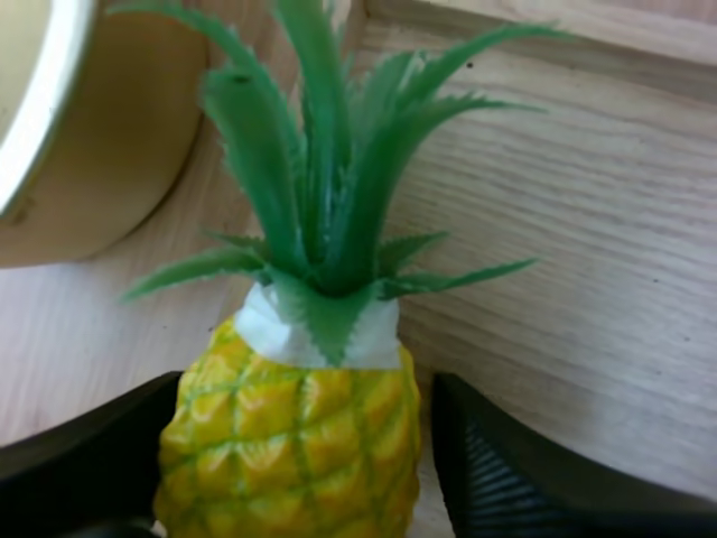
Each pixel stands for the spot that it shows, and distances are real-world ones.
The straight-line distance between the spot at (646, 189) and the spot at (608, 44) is 1.5 inches.
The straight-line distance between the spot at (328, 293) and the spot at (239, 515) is 1.7 inches.
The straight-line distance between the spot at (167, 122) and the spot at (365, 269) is 3.3 inches.
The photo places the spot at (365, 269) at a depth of 3.3 inches.
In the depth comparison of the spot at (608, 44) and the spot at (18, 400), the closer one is the spot at (608, 44).
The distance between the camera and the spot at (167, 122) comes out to 5.0 inches.
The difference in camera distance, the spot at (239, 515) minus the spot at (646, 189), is -1.5 inches.
